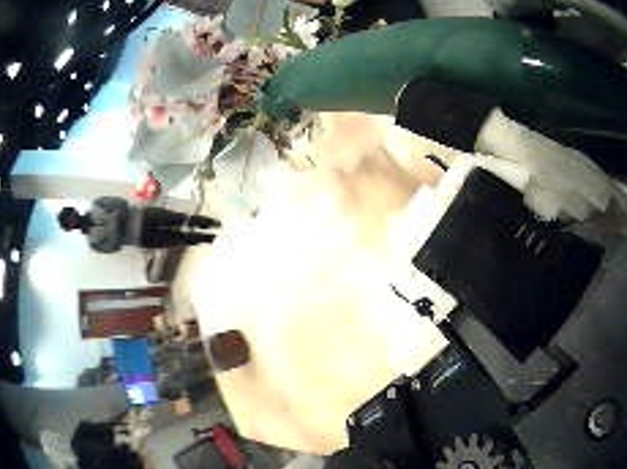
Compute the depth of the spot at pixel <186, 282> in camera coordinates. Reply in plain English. 294.5 cm.
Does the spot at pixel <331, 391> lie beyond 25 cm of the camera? Yes
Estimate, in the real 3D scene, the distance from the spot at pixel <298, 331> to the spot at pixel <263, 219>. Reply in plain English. The distance is about 29.6 cm.
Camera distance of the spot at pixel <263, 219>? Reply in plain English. Close to 54.3 cm.
